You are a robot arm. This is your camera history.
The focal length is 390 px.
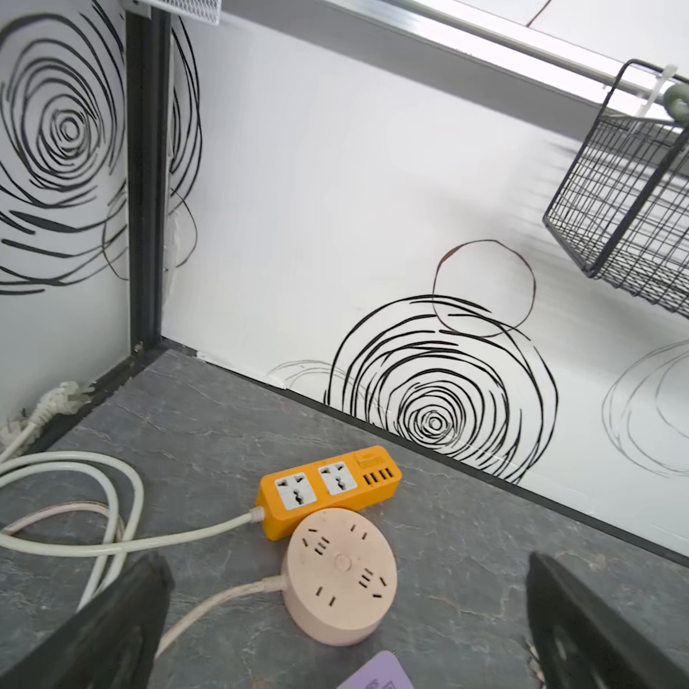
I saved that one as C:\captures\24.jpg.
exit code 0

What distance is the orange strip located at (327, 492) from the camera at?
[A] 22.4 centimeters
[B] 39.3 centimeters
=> [B] 39.3 centimeters
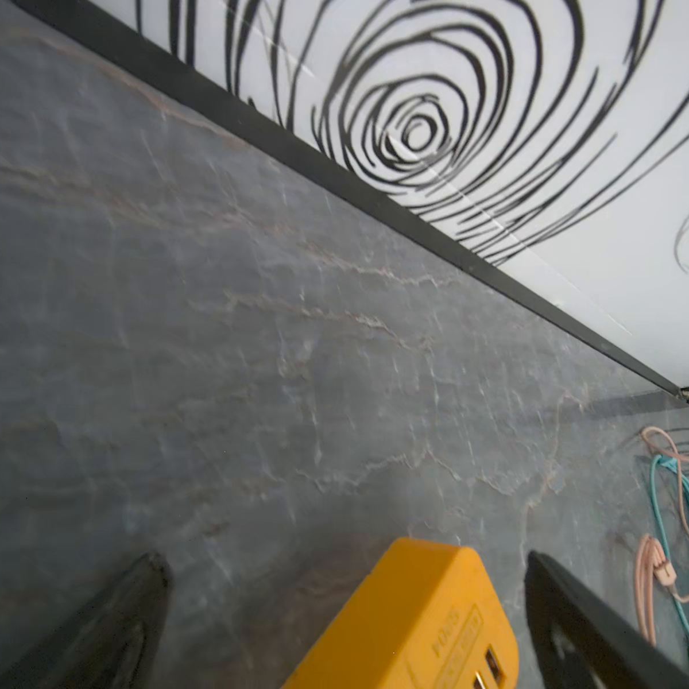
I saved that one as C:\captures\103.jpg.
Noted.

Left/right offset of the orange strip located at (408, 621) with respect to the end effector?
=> 1.9 centimeters right
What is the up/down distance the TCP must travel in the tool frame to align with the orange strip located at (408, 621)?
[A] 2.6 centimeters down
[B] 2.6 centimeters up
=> [A] 2.6 centimeters down
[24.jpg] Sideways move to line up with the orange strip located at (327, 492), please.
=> 1.6 centimeters left
